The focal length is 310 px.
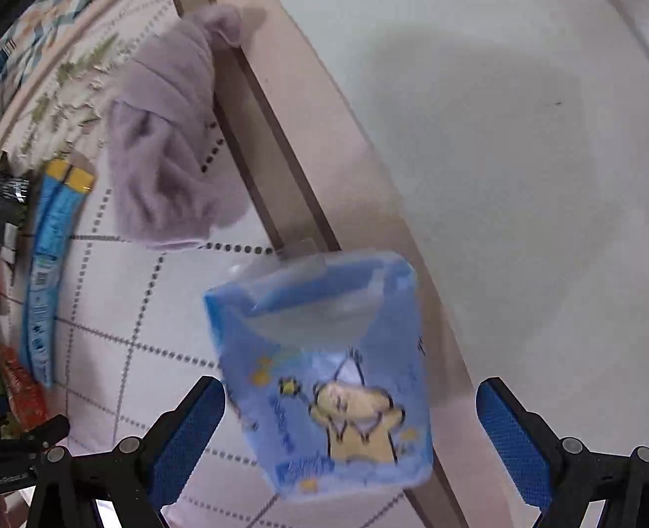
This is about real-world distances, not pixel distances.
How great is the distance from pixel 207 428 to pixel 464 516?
6.12 inches

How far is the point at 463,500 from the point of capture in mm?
118

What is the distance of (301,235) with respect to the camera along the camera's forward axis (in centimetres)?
11.8

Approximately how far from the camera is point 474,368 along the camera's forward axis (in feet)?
0.369

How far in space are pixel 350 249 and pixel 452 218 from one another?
0.136 ft

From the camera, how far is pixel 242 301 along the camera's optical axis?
9.9 cm

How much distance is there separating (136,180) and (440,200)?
12.2 centimetres

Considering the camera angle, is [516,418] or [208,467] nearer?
[516,418]

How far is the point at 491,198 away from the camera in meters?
0.107

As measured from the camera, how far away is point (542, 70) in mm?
97

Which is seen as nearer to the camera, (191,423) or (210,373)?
(191,423)

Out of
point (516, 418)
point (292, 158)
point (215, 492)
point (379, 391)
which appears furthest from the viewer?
point (215, 492)

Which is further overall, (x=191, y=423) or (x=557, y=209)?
(x=557, y=209)

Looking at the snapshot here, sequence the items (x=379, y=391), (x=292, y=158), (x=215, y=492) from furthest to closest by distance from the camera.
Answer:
1. (x=215, y=492)
2. (x=292, y=158)
3. (x=379, y=391)

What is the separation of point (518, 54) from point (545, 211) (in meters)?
0.080

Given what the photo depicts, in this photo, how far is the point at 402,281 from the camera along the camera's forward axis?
0.095 m

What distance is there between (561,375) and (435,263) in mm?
89

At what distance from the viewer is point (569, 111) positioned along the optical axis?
3.82 inches

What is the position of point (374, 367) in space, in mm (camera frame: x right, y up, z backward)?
(16, -33, -93)

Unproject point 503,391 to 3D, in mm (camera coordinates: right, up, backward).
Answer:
(60, -42, -84)

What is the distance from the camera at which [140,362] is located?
0.134 m

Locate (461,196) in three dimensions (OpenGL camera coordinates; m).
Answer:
(0.053, 0.027, -0.109)

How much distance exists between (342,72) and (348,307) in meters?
0.096
